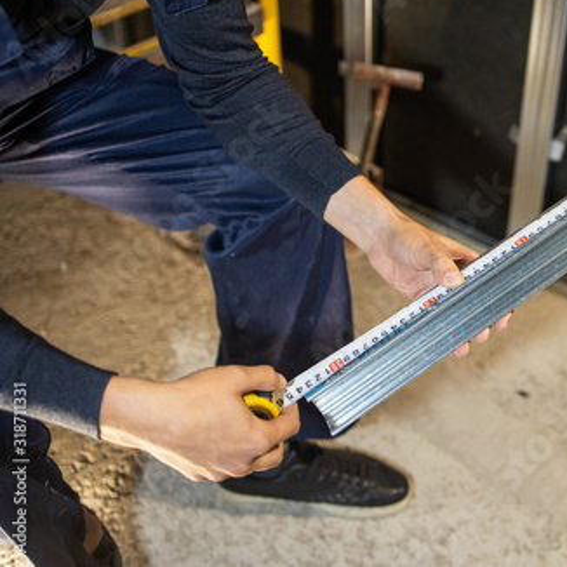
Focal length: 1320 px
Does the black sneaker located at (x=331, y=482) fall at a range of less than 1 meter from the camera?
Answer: No.
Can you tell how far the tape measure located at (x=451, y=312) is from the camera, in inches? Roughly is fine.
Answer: 54 inches.
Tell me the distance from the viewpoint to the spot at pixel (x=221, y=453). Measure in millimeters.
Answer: 1235 millimeters.
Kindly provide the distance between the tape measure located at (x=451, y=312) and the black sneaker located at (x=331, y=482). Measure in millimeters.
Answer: 374 millimeters.
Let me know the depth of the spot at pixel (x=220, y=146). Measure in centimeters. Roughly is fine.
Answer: 144 centimeters.
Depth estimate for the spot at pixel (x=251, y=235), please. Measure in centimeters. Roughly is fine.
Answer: 144 centimeters.
